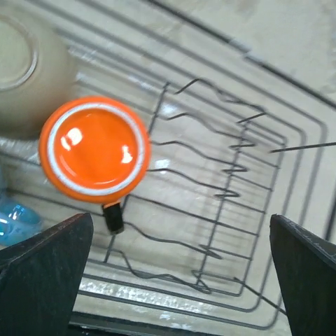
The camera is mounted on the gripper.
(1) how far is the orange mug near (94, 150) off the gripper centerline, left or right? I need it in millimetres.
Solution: left by 69 millimetres
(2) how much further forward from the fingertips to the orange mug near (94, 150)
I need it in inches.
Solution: 3.3 inches
